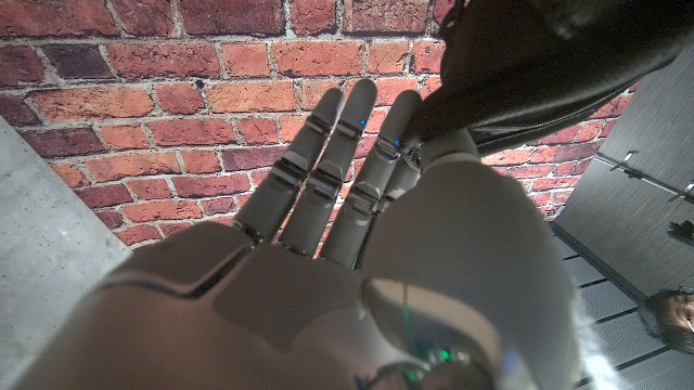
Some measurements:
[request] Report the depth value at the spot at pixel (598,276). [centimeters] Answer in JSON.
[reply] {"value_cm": 171.0}
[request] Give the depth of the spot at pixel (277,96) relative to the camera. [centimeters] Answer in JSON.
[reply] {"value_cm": 53.9}
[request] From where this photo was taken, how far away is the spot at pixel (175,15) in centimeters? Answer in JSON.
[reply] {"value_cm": 43.5}
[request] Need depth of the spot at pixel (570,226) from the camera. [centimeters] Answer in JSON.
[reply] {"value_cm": 192.2}
